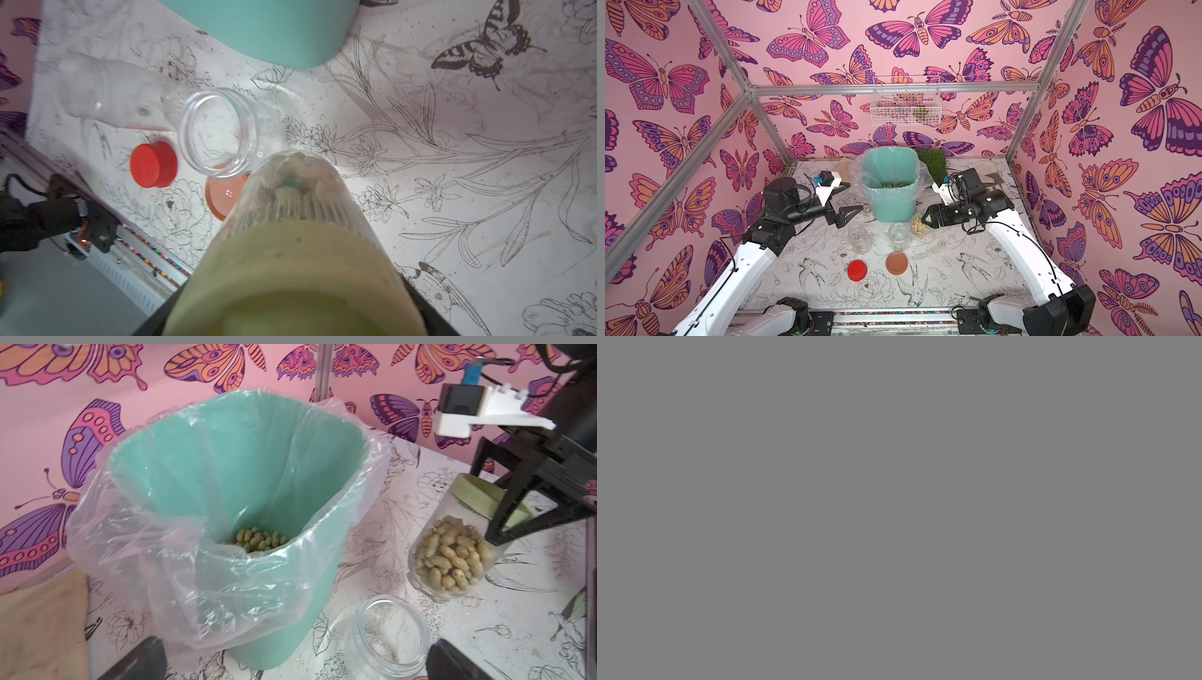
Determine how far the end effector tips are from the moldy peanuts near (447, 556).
278mm
